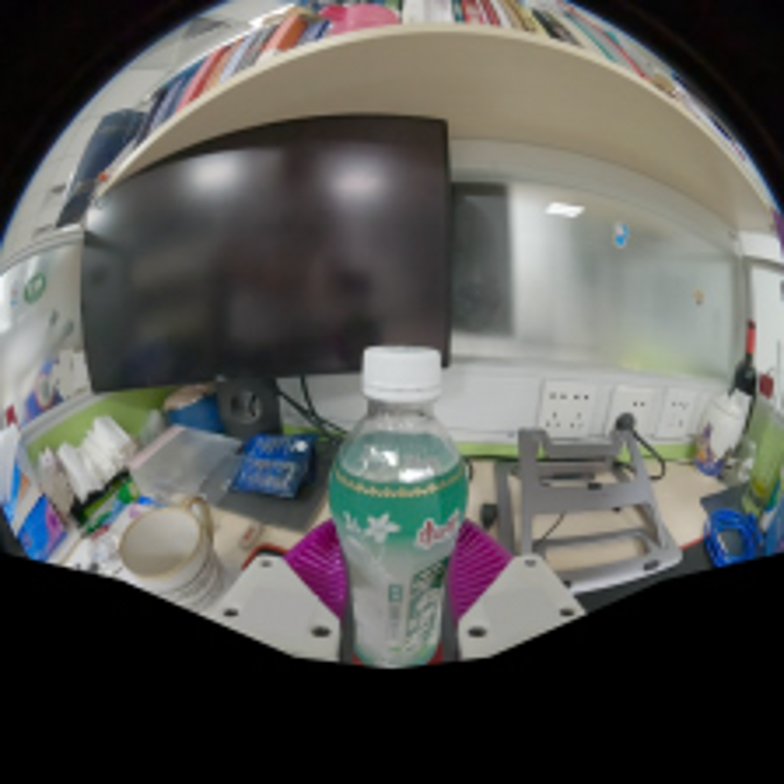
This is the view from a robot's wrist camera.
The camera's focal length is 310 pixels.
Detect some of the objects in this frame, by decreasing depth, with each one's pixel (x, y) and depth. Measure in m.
- black speaker: [250, 407], 0.467 m
- white power socket: [565, 411], 0.378 m
- blue snack packet: [271, 463], 0.366 m
- white power socket: [631, 400], 0.347 m
- grey metal laptop stand: [558, 474], 0.306 m
- black monitor: [274, 250], 0.292 m
- white ceramic mug: [169, 551], 0.196 m
- white plastic bottle: [397, 484], 0.091 m

